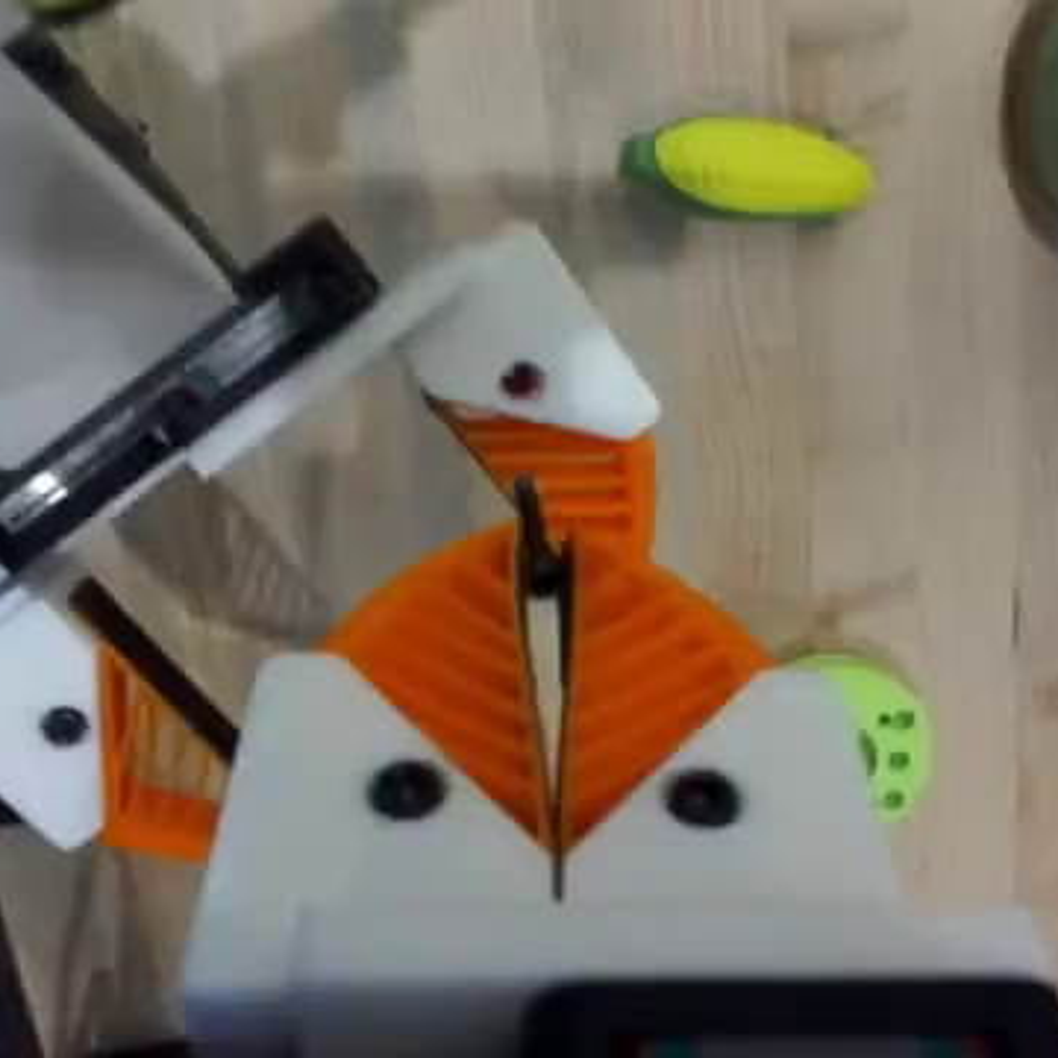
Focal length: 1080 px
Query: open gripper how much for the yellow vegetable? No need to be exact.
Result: about 0.04m
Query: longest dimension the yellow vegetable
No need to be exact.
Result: about 0.09m
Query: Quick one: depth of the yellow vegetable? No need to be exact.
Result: about 0.37m
